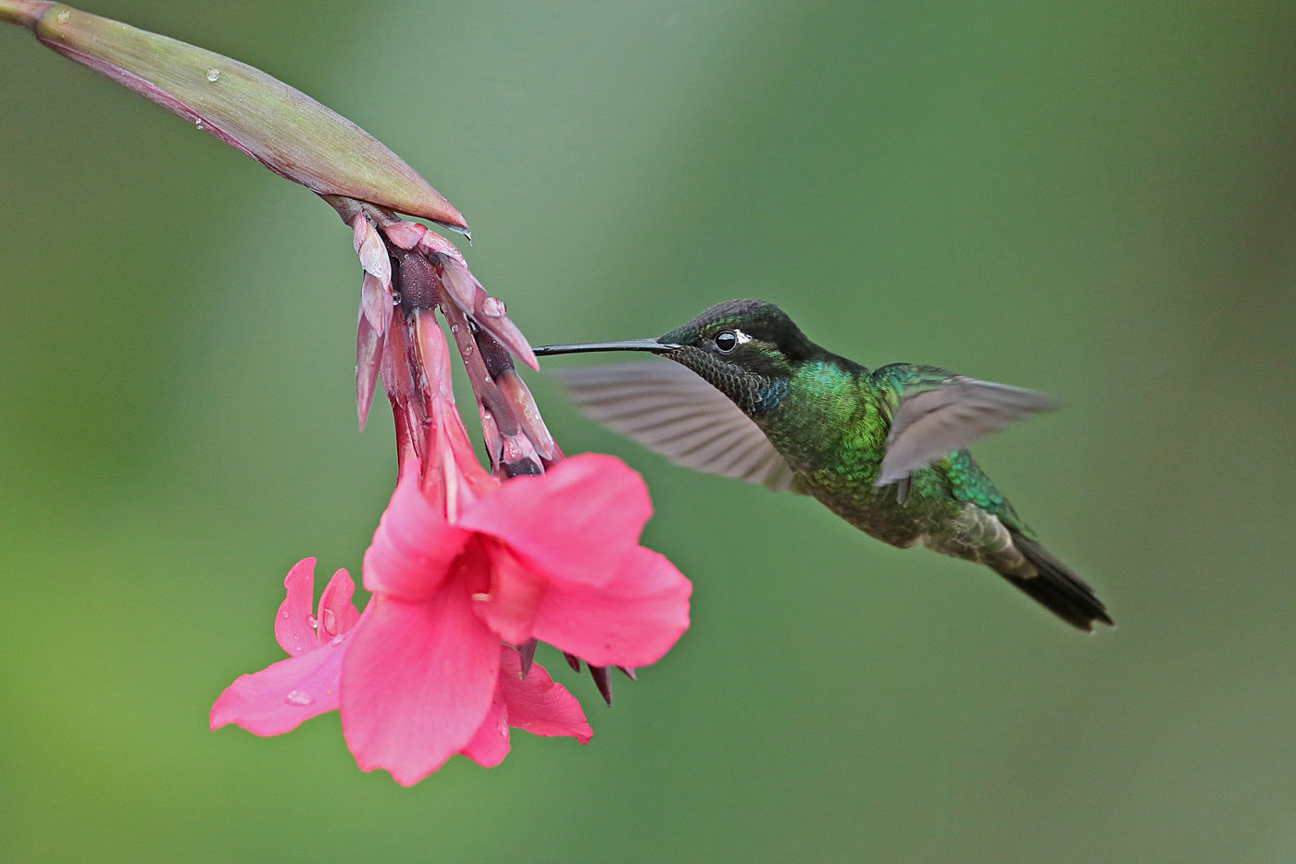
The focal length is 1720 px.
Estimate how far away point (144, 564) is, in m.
0.447
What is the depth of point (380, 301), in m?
0.245
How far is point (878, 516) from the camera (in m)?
0.342
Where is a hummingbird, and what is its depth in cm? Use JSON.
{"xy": [833, 436], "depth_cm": 33.2}
